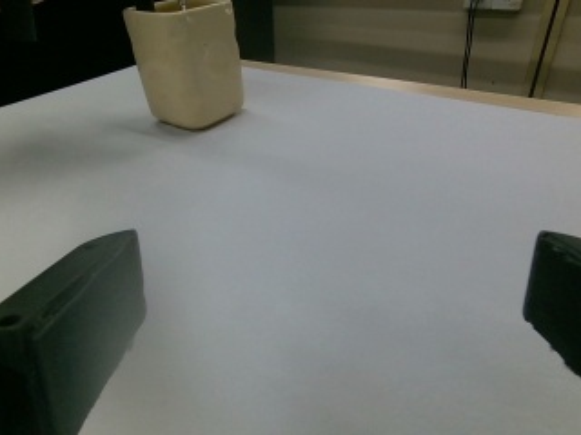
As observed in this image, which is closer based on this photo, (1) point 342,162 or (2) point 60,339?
(2) point 60,339

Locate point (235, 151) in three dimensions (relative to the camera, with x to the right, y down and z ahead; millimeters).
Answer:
(-49, -59, 353)

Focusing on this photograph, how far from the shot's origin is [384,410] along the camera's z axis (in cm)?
15.3

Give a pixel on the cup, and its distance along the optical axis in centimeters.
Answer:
(187, 62), 35.3 centimeters

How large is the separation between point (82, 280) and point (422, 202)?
0.767 feet

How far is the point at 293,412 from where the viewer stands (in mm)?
156

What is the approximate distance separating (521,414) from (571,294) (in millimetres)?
98

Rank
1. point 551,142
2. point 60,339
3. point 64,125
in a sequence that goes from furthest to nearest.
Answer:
point 64,125
point 551,142
point 60,339

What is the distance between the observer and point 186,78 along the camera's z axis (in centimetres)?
36.0

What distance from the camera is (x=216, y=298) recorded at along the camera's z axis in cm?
21.0

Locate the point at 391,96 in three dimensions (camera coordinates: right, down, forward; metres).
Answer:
(0.112, -0.134, 0.435)

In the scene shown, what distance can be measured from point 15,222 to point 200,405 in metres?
0.217

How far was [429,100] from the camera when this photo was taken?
417 millimetres

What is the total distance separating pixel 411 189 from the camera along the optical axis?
279 millimetres

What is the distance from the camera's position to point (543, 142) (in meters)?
0.321

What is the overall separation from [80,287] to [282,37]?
1781mm

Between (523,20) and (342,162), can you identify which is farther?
(523,20)

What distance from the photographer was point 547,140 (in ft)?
1.057
